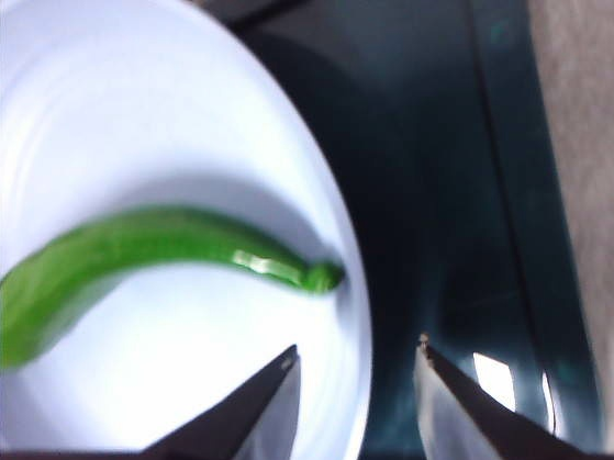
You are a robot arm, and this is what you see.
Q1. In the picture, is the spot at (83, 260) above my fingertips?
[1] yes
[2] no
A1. [1]

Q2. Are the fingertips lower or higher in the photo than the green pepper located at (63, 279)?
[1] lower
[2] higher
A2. [1]

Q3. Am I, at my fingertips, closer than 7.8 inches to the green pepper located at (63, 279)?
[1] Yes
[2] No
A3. [1]

